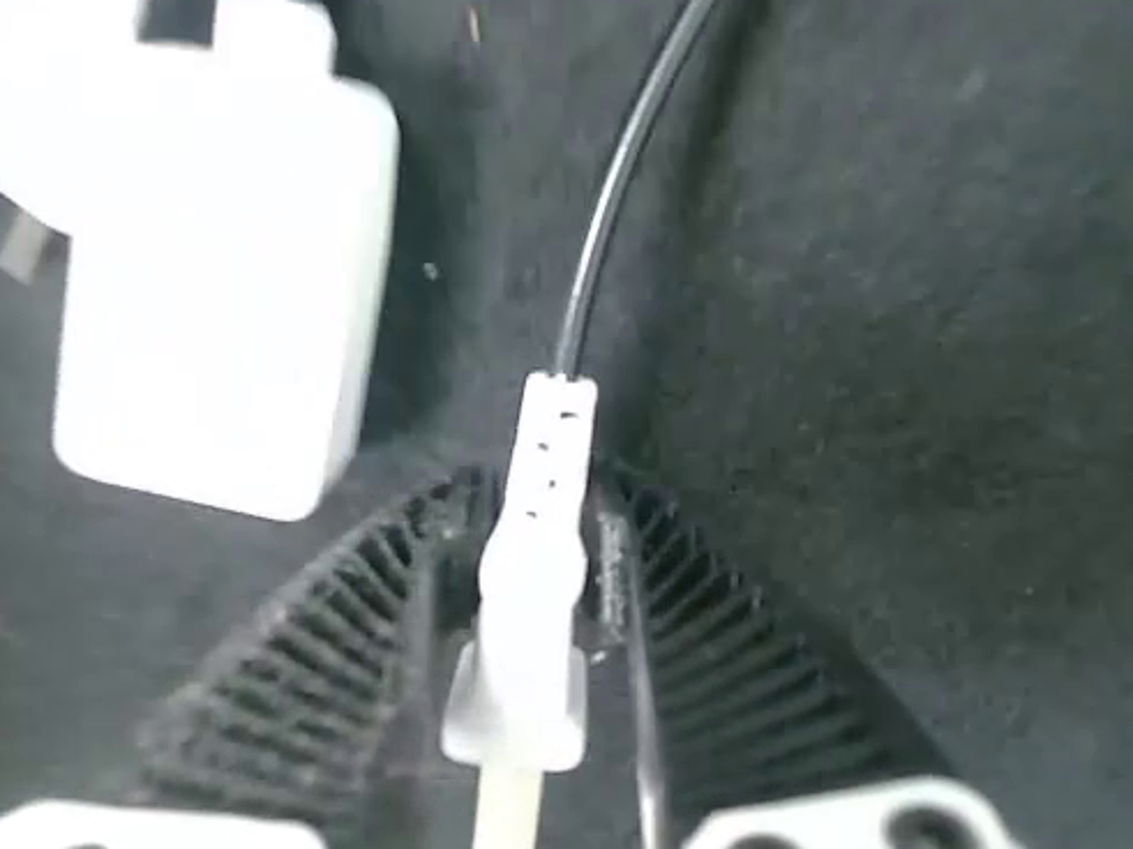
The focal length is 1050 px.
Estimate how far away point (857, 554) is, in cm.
14.0
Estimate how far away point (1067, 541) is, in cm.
13.8
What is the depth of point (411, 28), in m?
0.12
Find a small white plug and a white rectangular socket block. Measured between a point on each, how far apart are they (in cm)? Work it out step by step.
Small white plug: at (520, 697), depth ≈ 11.8 cm
White rectangular socket block: at (238, 183), depth ≈ 10.5 cm
Gap across the image ≈ 6.2 cm
Depth gap = 11.8 - 10.5 = 1.3 cm
Distance = √(gap across the image² + depth gap²) = √(6.2² + 1.3²) = 6.3 cm
